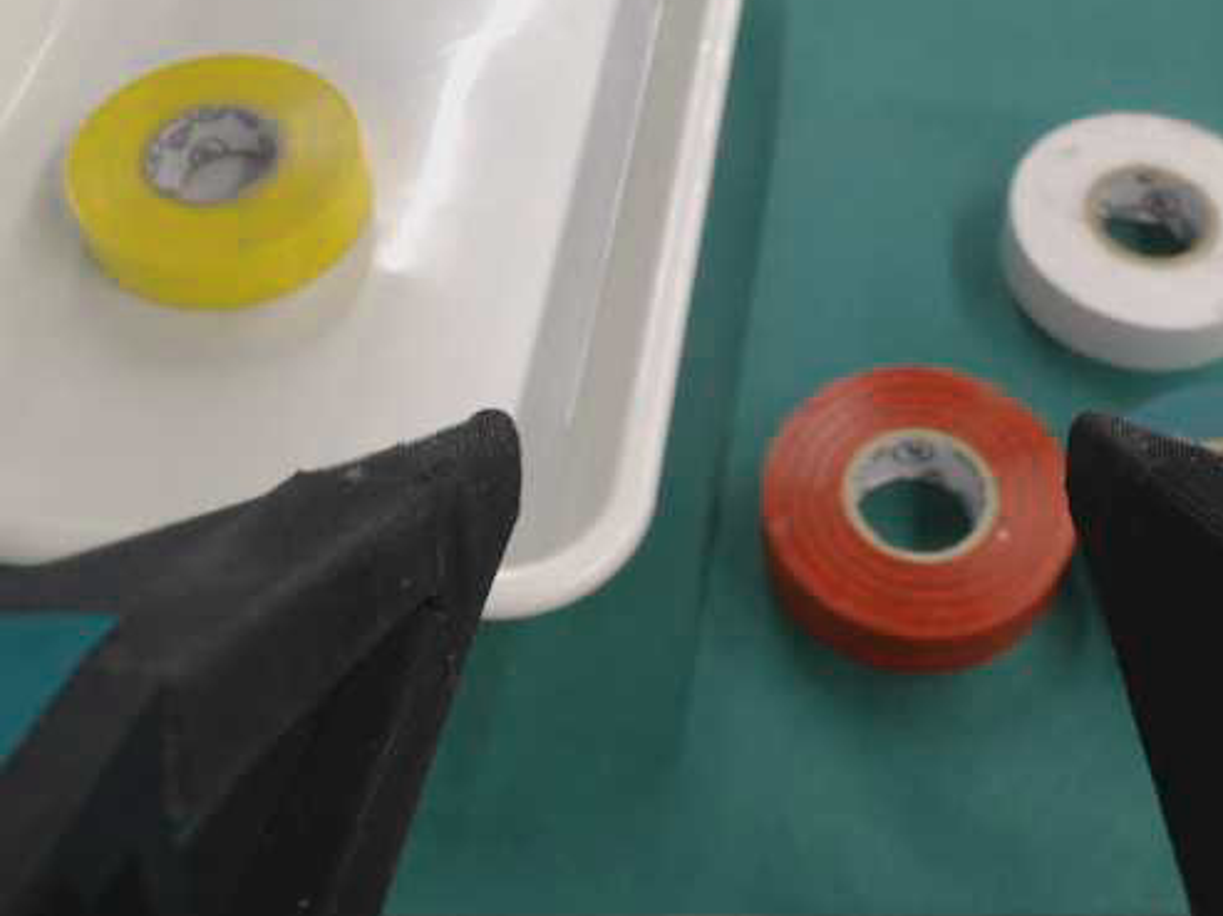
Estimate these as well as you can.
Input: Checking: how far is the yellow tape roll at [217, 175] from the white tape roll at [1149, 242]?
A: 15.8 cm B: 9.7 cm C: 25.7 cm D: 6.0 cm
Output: C
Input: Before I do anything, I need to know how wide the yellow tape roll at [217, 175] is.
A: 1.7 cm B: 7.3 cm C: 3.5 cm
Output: B
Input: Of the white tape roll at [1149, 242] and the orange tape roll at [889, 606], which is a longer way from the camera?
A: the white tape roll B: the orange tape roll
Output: A
